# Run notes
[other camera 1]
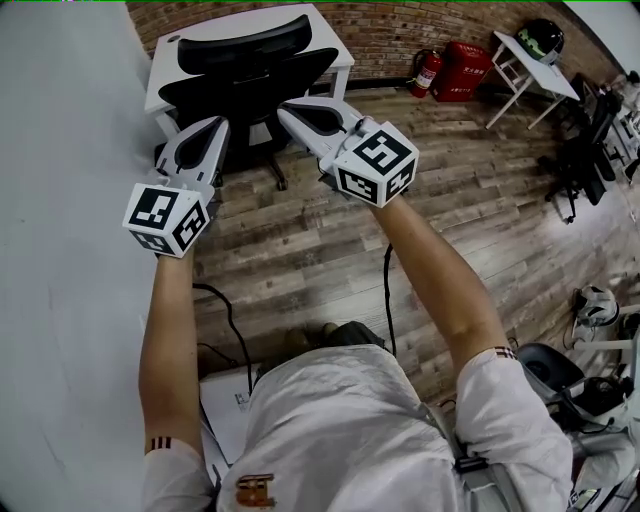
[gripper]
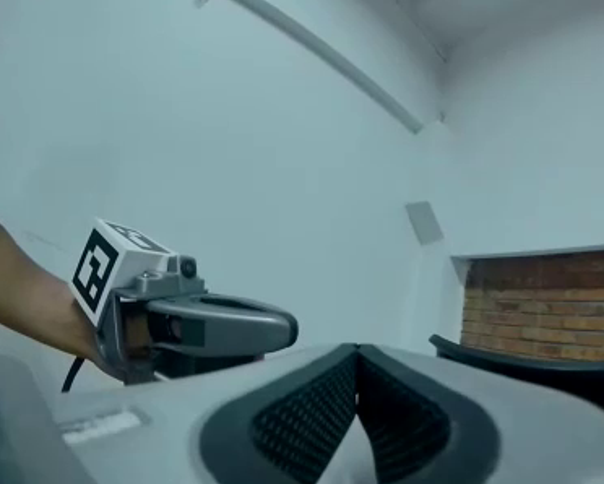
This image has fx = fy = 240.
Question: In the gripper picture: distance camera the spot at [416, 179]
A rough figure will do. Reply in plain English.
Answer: Looks like 130 cm.

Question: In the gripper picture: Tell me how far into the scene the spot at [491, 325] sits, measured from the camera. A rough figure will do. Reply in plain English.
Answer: Estimated at 98 cm.

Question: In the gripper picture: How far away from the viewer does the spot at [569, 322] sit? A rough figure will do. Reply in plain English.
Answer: Maybe 65 cm.

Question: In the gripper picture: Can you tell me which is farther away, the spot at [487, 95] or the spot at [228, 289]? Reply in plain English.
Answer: The spot at [487, 95].

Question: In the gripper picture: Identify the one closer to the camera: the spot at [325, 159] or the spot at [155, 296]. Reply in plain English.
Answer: The spot at [155, 296] is closer to the camera.

